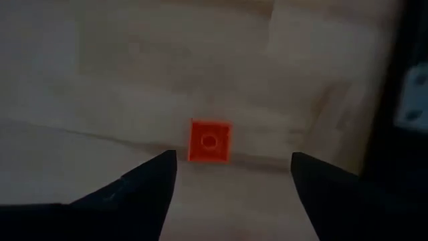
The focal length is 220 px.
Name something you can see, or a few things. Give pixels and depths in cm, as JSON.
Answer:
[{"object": "small red block", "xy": [210, 141], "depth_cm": 17.2}]

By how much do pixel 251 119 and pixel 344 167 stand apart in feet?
0.328

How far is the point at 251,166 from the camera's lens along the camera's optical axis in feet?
0.649

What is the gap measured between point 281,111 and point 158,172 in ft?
0.465

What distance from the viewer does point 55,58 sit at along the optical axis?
0.177 m

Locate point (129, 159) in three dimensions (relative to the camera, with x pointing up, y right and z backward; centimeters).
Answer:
(-3.2, -7.6, -18.9)

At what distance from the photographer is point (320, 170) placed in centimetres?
8.3

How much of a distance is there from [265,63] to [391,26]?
11.9 cm

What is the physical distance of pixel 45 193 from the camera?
0.613 ft

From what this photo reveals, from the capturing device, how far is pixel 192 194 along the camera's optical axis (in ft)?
0.645

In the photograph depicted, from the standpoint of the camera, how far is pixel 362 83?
0.197 metres

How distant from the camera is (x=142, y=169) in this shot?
0.082 metres

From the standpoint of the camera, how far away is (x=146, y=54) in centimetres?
18.2

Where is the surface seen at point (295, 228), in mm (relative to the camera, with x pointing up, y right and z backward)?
(-101, 76, -206)

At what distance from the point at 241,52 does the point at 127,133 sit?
0.393 feet
